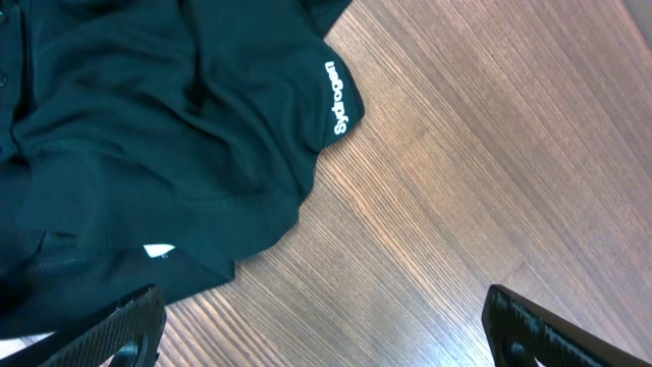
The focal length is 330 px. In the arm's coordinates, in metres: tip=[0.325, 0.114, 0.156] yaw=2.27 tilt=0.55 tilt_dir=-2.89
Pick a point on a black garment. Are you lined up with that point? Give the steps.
Black garment: at (179, 100)
Going straight down, the gripper lands at: (275, 240)
Gap right in the picture ≈ -0.059 m
Gap up in the picture ≈ 0.086 m
Picture right, in the arm's axes = (cos(yaw), sin(yaw)) = (cos(2.27), sin(2.27)) = (-0.644, 0.765)
Picture up, in the arm's axes = (-sin(yaw), cos(yaw)) = (-0.765, -0.644)
Move = gap right × picture right + gap up × picture up = -0.059 × (-0.644, 0.765) + 0.086 × (-0.765, -0.644) = (-0.028, -0.101) m
New position = tip + move = (0.325, 0.114) + (-0.028, -0.101) = (0.297, 0.013) m
Length of the move = √((-0.028)² + (-0.101)²) = 0.105 m
Lined up (within 0.02 m)? 0.105 ≥ 0.02, so no
